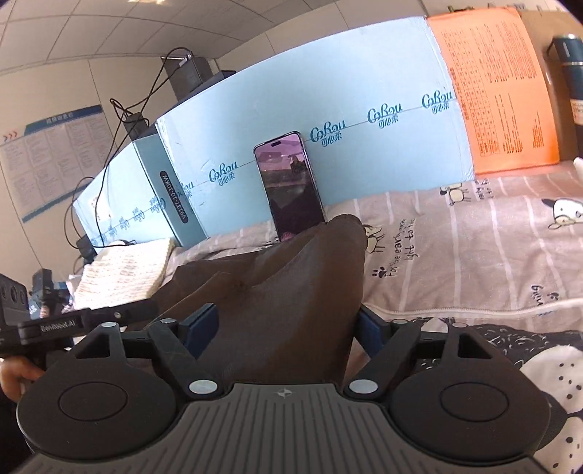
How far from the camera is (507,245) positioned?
0.620 ft

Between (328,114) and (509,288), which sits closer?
(509,288)

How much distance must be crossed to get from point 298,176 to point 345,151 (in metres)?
0.079

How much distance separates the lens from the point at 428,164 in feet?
1.155

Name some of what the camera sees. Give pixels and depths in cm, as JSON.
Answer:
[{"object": "purple screen", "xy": [290, 186], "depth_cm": 38.0}]

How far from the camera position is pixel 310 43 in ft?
1.026

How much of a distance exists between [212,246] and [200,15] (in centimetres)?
322.0

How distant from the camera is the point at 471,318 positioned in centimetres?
15.2

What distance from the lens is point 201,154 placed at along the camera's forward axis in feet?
1.360

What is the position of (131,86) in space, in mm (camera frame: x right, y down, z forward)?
(-1713, -1775, 2374)

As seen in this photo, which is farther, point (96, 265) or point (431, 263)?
point (96, 265)

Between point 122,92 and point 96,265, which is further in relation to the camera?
point 122,92

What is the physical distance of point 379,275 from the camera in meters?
0.242

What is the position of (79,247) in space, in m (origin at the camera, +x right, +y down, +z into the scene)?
(-0.716, 0.017, 0.767)

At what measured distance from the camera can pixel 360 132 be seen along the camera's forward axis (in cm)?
35.5

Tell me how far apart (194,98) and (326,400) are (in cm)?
44.3

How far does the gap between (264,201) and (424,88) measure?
12.03 inches

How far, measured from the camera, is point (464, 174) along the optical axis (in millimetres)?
347
